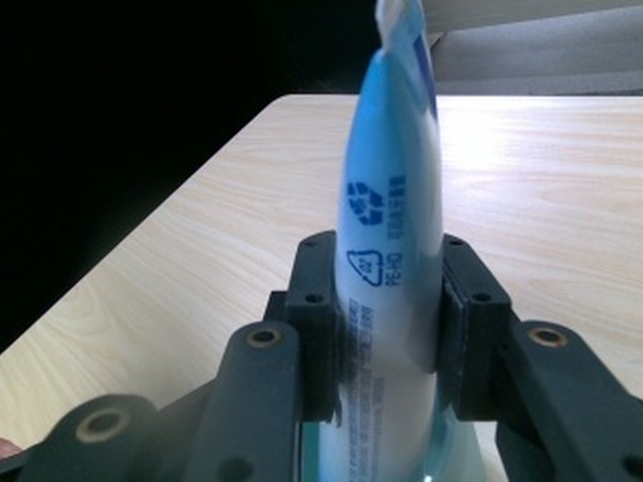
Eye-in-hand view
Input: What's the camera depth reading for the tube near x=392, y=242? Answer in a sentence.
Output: It's 7.2 centimeters away.
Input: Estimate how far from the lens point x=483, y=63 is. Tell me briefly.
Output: Looks like 167.1 centimeters.
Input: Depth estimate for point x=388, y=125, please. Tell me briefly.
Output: 6.7 centimeters, roughly.
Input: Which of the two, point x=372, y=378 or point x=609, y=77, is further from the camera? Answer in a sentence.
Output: Point x=609, y=77 is more distant.
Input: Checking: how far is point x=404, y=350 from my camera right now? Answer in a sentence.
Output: I'd estimate 7.9 centimeters.
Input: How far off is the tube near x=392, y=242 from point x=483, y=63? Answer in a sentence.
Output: The distance is about 185.0 centimeters.
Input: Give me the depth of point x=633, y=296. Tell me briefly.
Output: Maybe 21.2 centimeters.
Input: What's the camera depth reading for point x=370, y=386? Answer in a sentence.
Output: It's 8.1 centimeters away.
